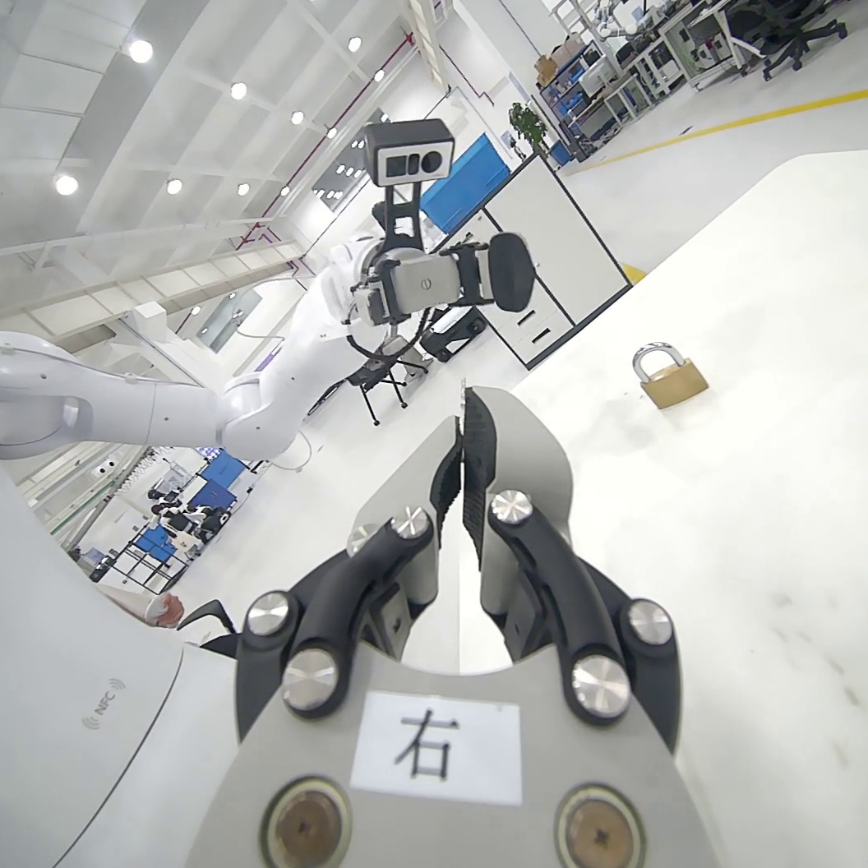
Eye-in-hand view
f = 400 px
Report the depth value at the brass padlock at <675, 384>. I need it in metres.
0.333 m.
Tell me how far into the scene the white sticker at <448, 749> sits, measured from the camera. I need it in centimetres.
5.0 cm.
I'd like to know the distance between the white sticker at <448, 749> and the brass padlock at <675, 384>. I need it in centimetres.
35.6 cm.
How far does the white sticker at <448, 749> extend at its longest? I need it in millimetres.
22 mm.
